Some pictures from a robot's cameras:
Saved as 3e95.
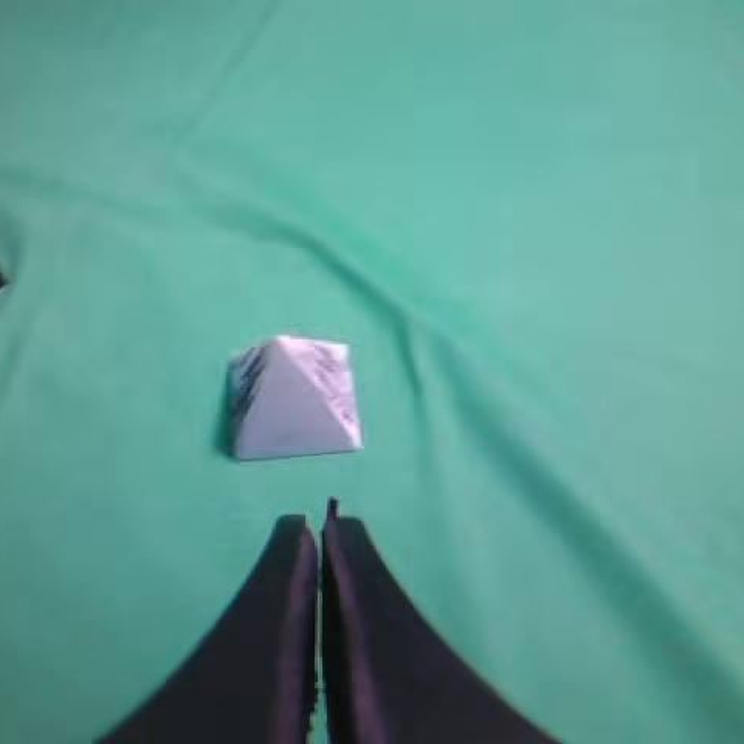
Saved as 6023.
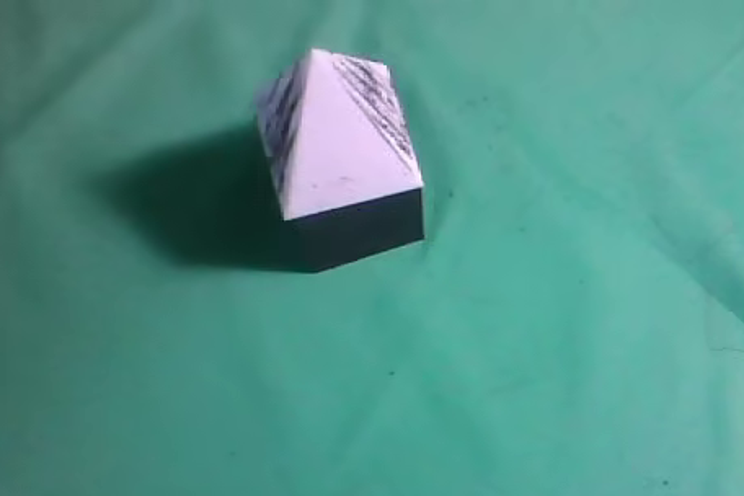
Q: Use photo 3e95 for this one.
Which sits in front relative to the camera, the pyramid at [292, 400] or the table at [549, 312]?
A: The pyramid
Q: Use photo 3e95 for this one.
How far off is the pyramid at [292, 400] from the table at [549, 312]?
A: ~5.9 in
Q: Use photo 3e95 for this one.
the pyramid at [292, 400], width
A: ~2.6 in
